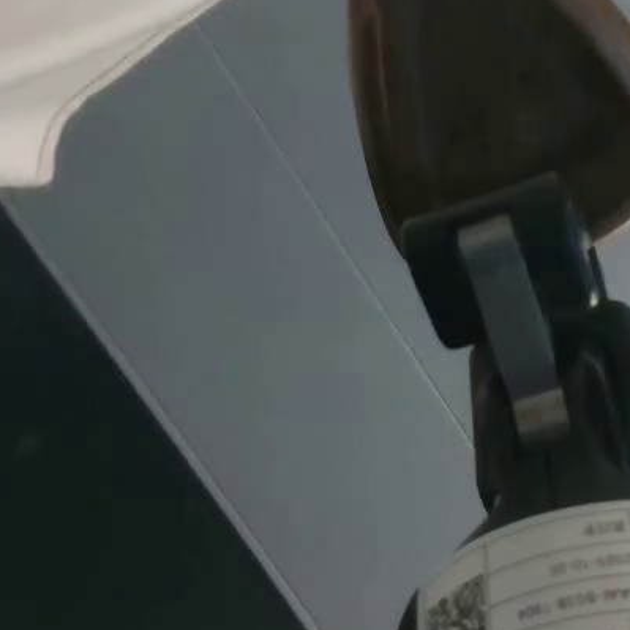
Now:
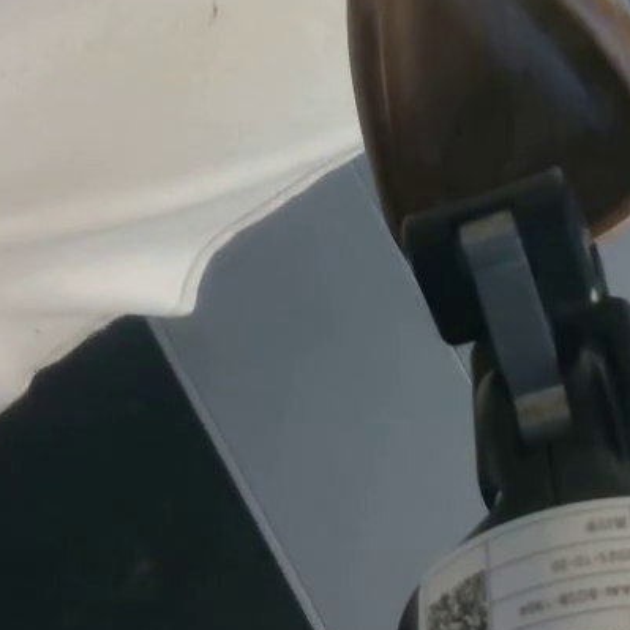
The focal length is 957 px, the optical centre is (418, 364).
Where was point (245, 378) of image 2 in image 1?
[110, 252]
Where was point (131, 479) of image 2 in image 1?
[4, 361]
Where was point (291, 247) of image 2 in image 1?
[142, 113]
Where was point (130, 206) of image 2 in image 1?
out of view
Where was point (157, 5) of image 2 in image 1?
out of view
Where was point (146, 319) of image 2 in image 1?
out of view
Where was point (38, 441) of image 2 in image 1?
out of view
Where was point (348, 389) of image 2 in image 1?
[216, 255]
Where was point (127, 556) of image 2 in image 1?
[10, 437]
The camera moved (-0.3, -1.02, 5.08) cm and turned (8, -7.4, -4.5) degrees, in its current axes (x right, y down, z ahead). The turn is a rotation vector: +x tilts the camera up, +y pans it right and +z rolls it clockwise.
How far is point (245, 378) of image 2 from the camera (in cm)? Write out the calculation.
In image 1: (110, 252)
Lens distortion: small
Corrected for the turn = (110, 252) rotated by (-8, 7.4, 4.5) degrees = (248, 369)
Disparity in y = 369 - 378 = -9 px, too small to triangulate
Depth by eye ~ 138.0 cm
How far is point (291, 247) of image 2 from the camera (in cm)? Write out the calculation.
In image 1: (142, 113)
Lens distortion: small
Corrected for the turn = (142, 113) rotated by (-8, 7.4, 4.5) degrees = (292, 241)
Disparity in y = 241 - 247 = -6 px, too small to triangulate
Depth by eye ~ 131.3 cm
